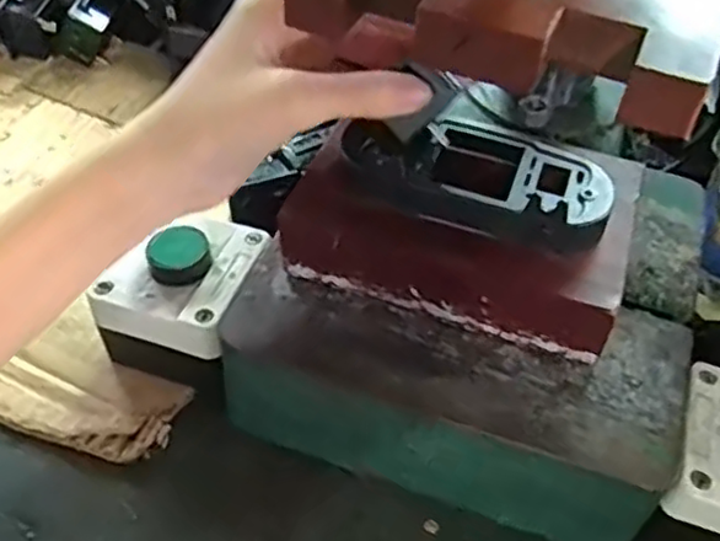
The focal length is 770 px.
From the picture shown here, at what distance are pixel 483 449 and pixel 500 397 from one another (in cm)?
2.3

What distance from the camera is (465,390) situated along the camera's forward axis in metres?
0.311

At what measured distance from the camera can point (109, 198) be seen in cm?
28.0

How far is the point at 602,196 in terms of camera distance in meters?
0.317

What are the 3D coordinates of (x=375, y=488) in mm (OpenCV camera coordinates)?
(7, 100, 353)

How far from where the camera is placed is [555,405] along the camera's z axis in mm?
311

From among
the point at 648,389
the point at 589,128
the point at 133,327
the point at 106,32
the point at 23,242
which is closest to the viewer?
the point at 23,242

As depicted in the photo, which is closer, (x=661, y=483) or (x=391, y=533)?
(x=661, y=483)

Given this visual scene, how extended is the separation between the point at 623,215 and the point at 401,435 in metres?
0.132

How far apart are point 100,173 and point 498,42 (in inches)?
5.78

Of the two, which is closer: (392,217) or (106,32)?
(392,217)

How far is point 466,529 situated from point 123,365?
0.184 m

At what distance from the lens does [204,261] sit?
1.173ft

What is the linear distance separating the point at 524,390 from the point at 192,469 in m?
0.157

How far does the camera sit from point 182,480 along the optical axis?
35.3cm

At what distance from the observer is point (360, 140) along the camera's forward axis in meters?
0.330

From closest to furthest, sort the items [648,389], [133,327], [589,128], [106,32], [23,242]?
[23,242]
[648,389]
[133,327]
[589,128]
[106,32]

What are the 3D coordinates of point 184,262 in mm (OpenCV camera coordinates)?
(-80, -4, 351)

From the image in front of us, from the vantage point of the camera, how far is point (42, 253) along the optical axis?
0.282m

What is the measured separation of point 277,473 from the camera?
357 mm

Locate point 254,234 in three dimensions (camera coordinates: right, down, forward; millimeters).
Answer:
(-51, -18, 376)

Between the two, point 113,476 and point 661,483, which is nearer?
point 661,483

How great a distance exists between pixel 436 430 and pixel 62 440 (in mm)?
174
